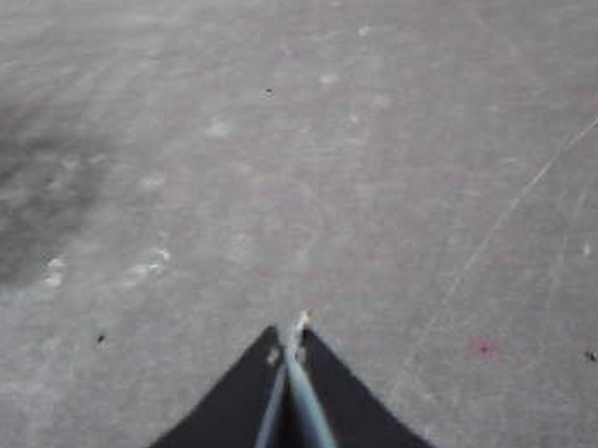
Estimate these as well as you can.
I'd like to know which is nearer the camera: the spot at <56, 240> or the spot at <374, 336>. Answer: spot at <374, 336>
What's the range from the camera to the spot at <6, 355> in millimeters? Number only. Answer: 332
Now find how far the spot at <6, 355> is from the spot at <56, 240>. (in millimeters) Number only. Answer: 83
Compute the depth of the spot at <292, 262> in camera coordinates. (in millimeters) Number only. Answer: 356
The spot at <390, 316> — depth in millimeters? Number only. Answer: 317
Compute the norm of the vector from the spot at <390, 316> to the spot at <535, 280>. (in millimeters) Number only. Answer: 62
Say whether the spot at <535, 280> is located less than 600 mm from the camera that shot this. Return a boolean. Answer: true
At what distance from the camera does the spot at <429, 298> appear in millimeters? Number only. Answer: 323
